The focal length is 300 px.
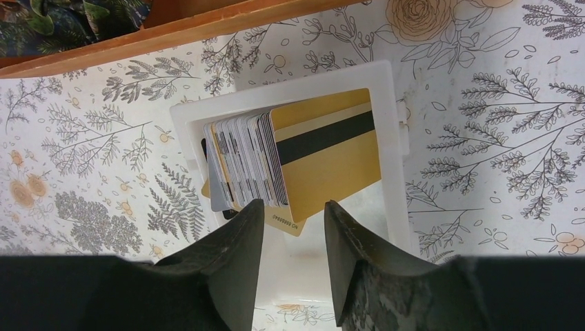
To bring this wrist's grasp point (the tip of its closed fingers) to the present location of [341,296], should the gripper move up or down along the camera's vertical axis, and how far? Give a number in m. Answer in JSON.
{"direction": "down", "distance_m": 0.022}

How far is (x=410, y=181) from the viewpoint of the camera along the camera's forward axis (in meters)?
0.217

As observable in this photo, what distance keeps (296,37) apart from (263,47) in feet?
0.086

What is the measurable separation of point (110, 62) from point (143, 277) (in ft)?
0.932

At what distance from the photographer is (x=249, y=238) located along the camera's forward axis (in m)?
0.102

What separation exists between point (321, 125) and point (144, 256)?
295mm

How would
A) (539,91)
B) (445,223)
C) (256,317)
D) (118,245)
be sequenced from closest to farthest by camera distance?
(539,91), (445,223), (256,317), (118,245)

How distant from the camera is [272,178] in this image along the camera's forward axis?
165 millimetres

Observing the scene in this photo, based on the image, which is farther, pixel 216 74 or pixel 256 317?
pixel 256 317

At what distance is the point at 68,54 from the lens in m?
0.214

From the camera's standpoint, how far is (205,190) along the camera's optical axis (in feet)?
0.587

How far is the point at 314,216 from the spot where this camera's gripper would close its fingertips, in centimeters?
10.7

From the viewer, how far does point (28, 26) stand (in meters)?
0.199

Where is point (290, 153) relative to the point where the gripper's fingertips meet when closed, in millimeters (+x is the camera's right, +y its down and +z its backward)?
(-2, -27, -9)

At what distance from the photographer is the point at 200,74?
0.789 feet

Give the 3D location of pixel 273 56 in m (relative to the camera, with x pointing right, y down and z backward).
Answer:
(-0.016, -0.082, -0.216)

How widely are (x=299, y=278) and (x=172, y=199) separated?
150 mm

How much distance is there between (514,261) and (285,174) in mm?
131

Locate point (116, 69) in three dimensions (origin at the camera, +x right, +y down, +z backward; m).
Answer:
(-0.161, -0.089, -0.265)

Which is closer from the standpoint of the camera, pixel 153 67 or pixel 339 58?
pixel 339 58

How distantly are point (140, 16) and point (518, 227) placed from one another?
28.3 cm

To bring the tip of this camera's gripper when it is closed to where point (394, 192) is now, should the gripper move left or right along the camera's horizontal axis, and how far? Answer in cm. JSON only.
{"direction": "right", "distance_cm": 5.0}

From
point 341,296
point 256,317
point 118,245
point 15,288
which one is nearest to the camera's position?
point 15,288

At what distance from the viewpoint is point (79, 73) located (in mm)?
280

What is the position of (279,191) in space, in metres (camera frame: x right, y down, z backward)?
(-0.009, 0.012, -0.165)

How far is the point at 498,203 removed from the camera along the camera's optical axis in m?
0.204

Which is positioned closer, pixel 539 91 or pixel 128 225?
pixel 539 91
